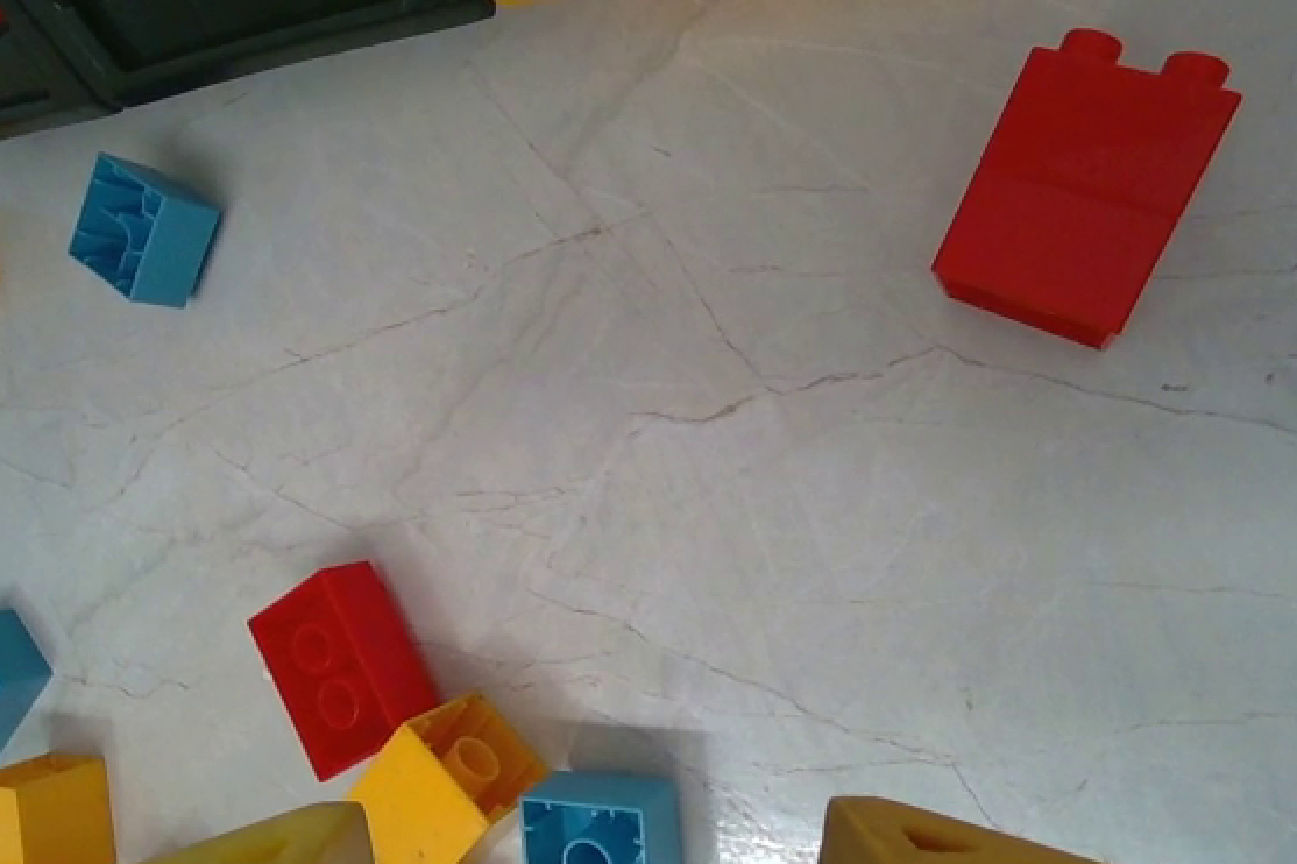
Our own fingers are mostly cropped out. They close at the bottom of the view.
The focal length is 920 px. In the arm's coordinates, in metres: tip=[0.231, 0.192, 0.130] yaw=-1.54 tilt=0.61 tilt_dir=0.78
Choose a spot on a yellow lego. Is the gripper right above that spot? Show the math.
Yellow lego: at (452, 772)
Where the gripper would land: (827, 650)
Error right in the picture: about -0.085 m
Error up in the picture: about -0.031 m
Picture right, in the arm's axes = (cos(yaw), sin(yaw)) = (cos(-1.54), sin(-1.54)) = (0.031, -1.000)
Picture up, in the arm's axes = (-sin(yaw), cos(yaw)) = (1.000, 0.031)
Move = error right * picture right + error up * picture up = -0.085 * (0.031, -1.000) + (-0.031) * (1.000, 0.031) = (-0.034, 0.084) m
New position = tip + move = (0.231, 0.192) + (-0.034, 0.084) = (0.197, 0.276) m
Distance to move = sqrt((-0.034)^2 + 0.084^2) = 0.091 m
Lined up (within 0.02 m)? 0.091 >= 0.02, so no
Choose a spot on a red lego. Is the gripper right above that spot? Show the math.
Red lego: at (1097, 154)
Where the gripper would land: (827, 650)
Error right in the picture: about 0.050 m
Error up in the picture: about 0.089 m
Picture right, in the arm's axes = (cos(yaw), sin(yaw)) = (cos(-1.54), sin(-1.54)) = (0.031, -1.000)
Picture up, in the arm's axes = (-sin(yaw), cos(yaw)) = (1.000, 0.031)
Move = error right * picture right + error up * picture up = 0.050 * (0.031, -1.000) + 0.089 * (1.000, 0.031) = (0.091, -0.047) m
New position = tip + move = (0.231, 0.192) + (0.091, -0.047) = (0.322, 0.145) m
Distance to move = sqrt(0.091^2 + (-0.047)^2) = 0.102 m
Lined up (within 0.02 m)? 0.102 >= 0.02, so no
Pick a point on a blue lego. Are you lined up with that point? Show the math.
Blue lego: at (601, 834)
Where the gripper would land: (827, 650)
Error right in the picture: about -0.046 m
Error up in the picture: about -0.042 m
Picture right, in the arm's axes = (cos(yaw), sin(yaw)) = (cos(-1.54), sin(-1.54)) = (0.031, -1.000)
Picture up, in the arm's axes = (-sin(yaw), cos(yaw)) = (1.000, 0.031)
Move = error right * picture right + error up * picture up = -0.046 * (0.031, -1.000) + (-0.042) * (1.000, 0.031) = (-0.043, 0.045) m
New position = tip + move = (0.231, 0.192) + (-0.043, 0.045) = (0.188, 0.237) m
Distance to move = sqrt((-0.043)^2 + 0.045^2) = 0.062 m
Lined up (within 0.02 m)? 0.062 >= 0.02, so no
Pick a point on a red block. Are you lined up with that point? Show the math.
Red block: at (338, 648)
Where the gripper would land: (827, 650)
Error right in the picture: about -0.119 m
Error up in the picture: about -0.004 m
Picture right, in the arm's axes = (cos(yaw), sin(yaw)) = (cos(-1.54), sin(-1.54)) = (0.031, -1.000)
Picture up, in the arm's axes = (-sin(yaw), cos(yaw)) = (1.000, 0.031)
Move = error right * picture right + error up * picture up = -0.119 * (0.031, -1.000) + (-0.004) * (1.000, 0.031) = (-0.008, 0.119) m
New position = tip + move = (0.231, 0.192) + (-0.008, 0.119) = (0.223, 0.311) m
Distance to move = sqrt((-0.008)^2 + 0.119^2) = 0.119 m
Lined up (within 0.02 m)? 0.119 >= 0.02, so no
